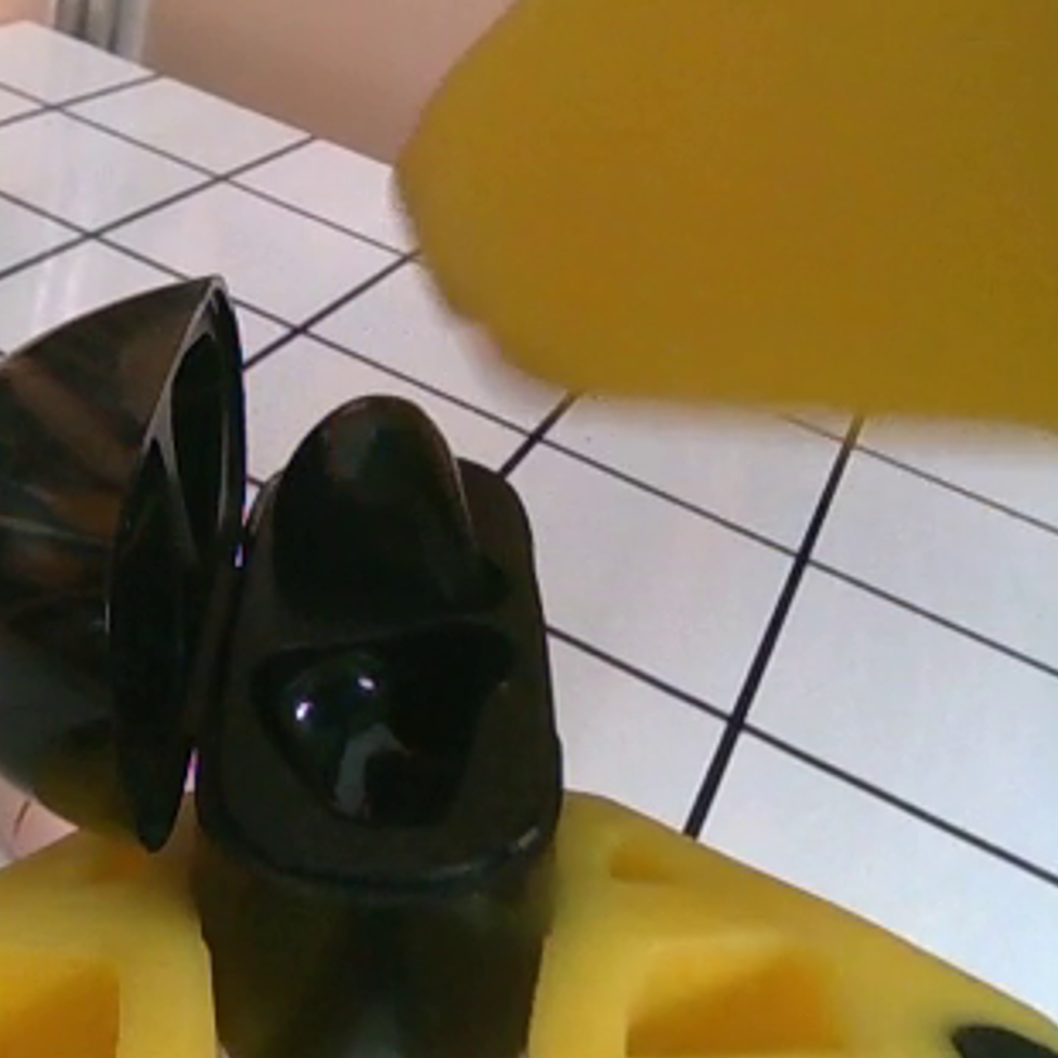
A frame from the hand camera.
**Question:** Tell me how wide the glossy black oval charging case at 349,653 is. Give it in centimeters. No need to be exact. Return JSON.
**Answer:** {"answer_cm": 5}

